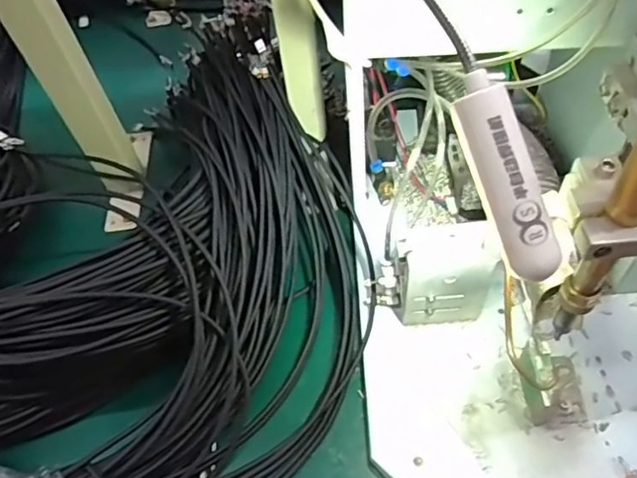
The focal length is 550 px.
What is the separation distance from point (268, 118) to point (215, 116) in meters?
0.04

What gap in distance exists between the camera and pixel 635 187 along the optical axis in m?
0.21

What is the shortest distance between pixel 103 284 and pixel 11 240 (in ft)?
0.63

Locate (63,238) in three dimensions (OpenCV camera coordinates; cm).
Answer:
(-23.0, 0.0, 53.4)

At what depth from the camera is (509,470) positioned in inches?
14.13

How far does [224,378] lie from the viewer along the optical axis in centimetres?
39.1

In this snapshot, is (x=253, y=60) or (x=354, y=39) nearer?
(x=354, y=39)

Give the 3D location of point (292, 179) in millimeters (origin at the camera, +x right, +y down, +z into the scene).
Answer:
(-21, -50, 469)

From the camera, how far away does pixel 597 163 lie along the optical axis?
245mm

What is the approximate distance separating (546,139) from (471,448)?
32.6 centimetres

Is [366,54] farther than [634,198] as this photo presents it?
Yes

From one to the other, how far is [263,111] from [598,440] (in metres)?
0.36

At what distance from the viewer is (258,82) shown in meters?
0.49

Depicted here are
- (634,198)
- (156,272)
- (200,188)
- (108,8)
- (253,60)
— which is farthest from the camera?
(108,8)

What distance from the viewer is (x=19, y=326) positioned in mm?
367

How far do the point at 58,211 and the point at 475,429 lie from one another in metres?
0.41

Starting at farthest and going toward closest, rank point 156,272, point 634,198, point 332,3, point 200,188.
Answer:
point 200,188, point 156,272, point 332,3, point 634,198

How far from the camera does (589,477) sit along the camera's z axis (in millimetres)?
352

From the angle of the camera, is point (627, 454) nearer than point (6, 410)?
Yes

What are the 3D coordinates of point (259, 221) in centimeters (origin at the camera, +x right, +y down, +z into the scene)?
(-4.4, -1.3, 43.2)

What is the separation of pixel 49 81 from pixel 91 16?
0.35m

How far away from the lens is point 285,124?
477 millimetres

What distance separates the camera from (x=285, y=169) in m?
0.47
